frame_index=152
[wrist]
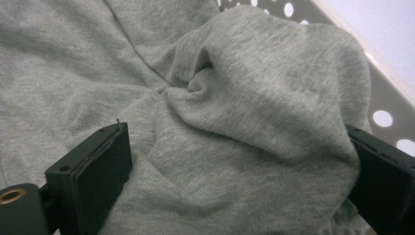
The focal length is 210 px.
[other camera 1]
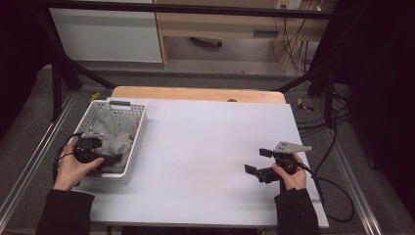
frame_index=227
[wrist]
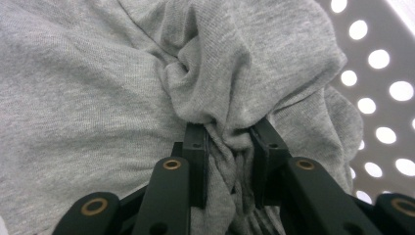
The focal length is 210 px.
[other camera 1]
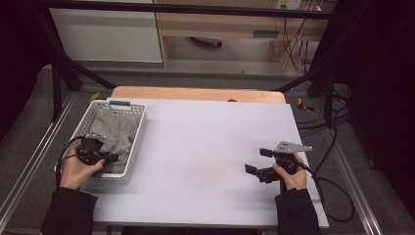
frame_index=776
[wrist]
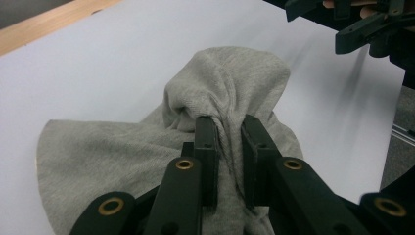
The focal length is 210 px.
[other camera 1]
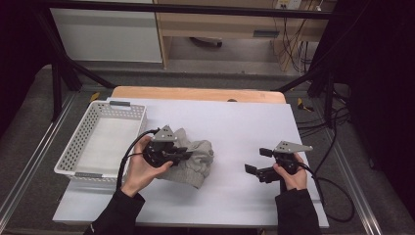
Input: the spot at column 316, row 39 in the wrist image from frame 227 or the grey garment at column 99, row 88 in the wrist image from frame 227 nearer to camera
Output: Of the spot at column 316, row 39 in the wrist image from frame 227 and the grey garment at column 99, row 88 in the wrist image from frame 227, the lower depth value goes to the spot at column 316, row 39 in the wrist image from frame 227.
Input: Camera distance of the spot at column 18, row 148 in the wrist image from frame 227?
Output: In camera coordinates, the spot at column 18, row 148 in the wrist image from frame 227 has a depth of 103mm.
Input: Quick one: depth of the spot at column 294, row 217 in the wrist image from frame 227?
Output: The spot at column 294, row 217 in the wrist image from frame 227 is at a depth of 63mm.
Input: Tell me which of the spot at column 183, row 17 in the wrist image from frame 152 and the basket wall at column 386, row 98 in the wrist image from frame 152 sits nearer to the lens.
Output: Of the basket wall at column 386, row 98 in the wrist image from frame 152 and the spot at column 183, row 17 in the wrist image from frame 152, the one nearer the lens is the basket wall at column 386, row 98 in the wrist image from frame 152.
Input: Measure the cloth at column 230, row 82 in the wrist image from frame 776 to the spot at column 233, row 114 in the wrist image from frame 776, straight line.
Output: Taking depth into account, the cloth at column 230, row 82 in the wrist image from frame 776 and the spot at column 233, row 114 in the wrist image from frame 776 are 26mm apart.
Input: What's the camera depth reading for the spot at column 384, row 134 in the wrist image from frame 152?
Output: From the look of it, the spot at column 384, row 134 in the wrist image from frame 152 is 91mm from the camera.
